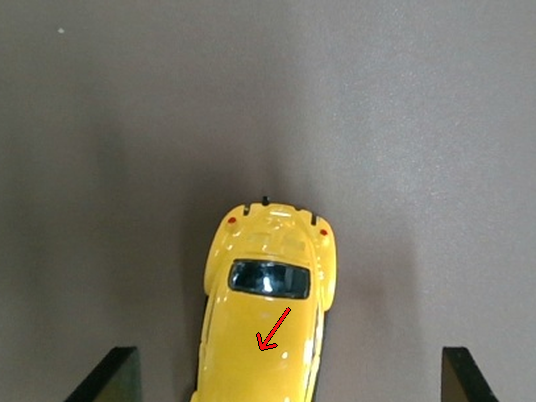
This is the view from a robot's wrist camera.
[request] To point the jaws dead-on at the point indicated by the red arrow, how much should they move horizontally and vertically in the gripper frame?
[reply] Left: 0.4 in / up: 0.2 in.
